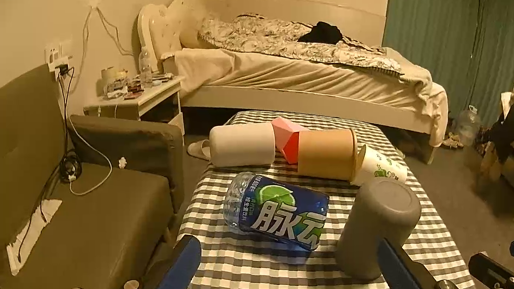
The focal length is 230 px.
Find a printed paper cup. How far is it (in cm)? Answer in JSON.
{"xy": [380, 167], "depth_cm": 33.0}
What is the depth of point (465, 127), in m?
2.036
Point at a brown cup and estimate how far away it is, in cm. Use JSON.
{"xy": [326, 153], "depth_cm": 33.4}
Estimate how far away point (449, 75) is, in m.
2.499
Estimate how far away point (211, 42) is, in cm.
132.9
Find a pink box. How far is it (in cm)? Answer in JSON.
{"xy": [287, 140], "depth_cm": 38.2}
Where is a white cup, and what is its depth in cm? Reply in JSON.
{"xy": [243, 145], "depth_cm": 35.0}
